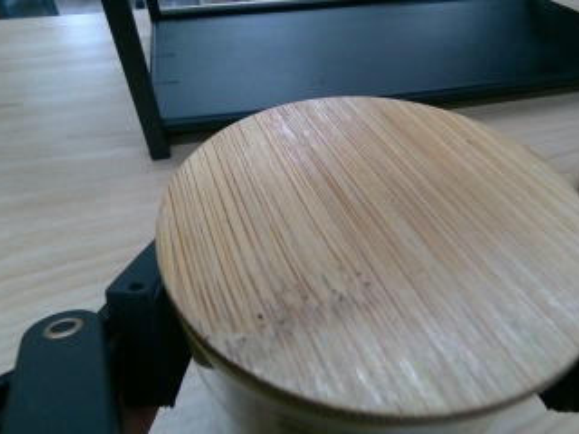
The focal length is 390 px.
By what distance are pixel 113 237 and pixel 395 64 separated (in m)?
0.221

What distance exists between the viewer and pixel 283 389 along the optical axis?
48 mm

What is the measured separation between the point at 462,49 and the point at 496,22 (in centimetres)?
8.0

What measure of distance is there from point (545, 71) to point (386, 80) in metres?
0.119

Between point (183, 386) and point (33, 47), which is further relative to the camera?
point (33, 47)

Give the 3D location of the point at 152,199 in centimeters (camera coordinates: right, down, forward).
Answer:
(-6.6, -0.8, 19.4)

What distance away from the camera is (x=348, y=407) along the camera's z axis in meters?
0.047

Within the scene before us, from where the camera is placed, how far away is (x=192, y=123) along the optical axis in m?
0.217

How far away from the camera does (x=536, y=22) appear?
34.1 cm

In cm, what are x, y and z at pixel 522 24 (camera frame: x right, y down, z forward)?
(20.8, -17.2, 33.9)

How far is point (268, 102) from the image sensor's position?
0.785 feet

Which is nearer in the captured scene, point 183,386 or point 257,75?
point 183,386

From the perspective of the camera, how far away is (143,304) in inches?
2.83

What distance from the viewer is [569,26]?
33.6cm

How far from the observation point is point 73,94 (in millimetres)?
274

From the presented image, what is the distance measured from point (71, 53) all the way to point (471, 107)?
315 millimetres

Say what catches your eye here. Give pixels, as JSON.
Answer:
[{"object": "wooden lid", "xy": [384, 252]}]

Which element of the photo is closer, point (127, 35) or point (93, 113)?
point (127, 35)
